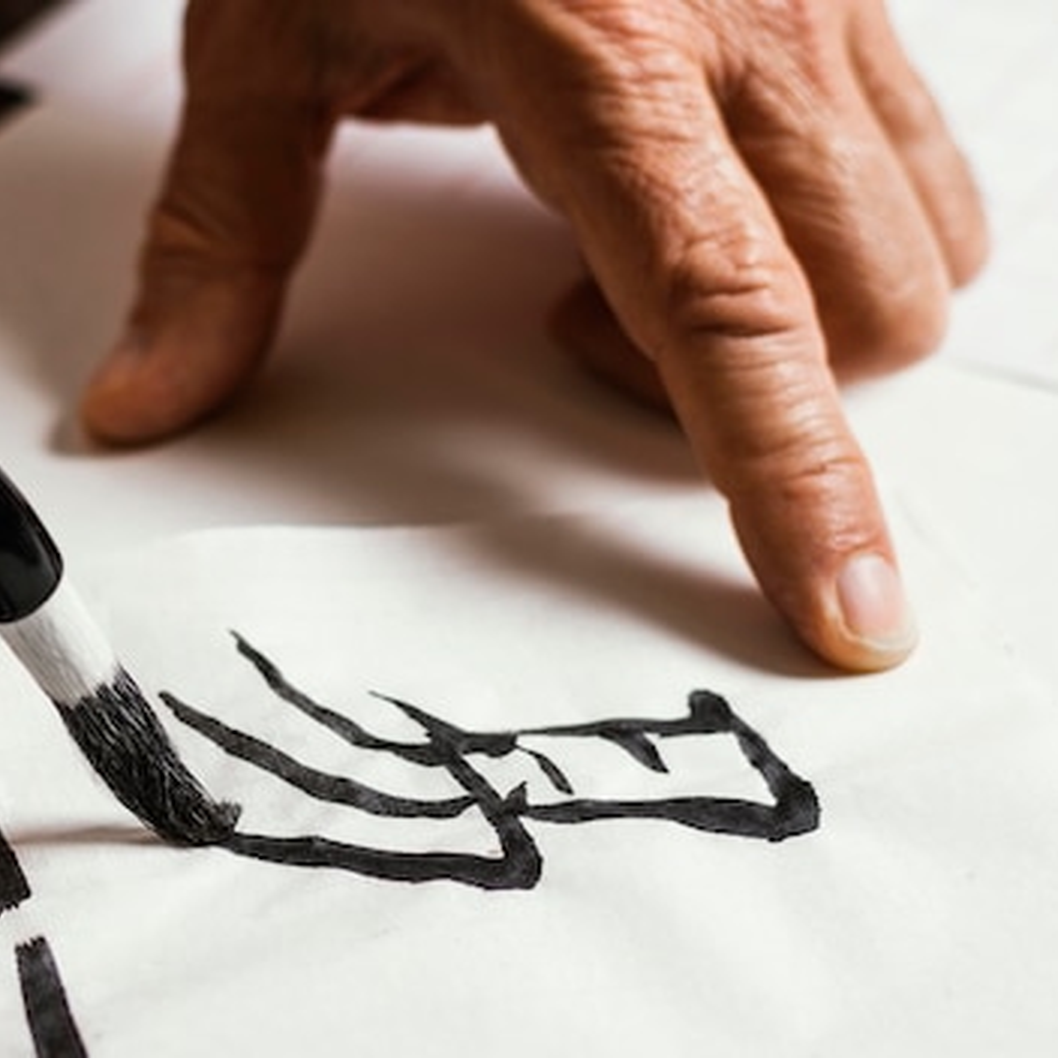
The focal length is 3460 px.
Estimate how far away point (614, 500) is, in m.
0.503
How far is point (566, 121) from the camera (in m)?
0.503
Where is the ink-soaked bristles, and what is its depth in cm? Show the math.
Location: (115, 722)
Opposite edges: (34, 614), (205, 843)
Size in the image = √((205 - 34)² + (843 - 614)²) = 286 px
Real size ≈ 3.6 cm
Distance = focal length × real size / size in the image = 3460 × 3.6 / 286 = 43.6 cm
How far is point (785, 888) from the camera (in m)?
0.426
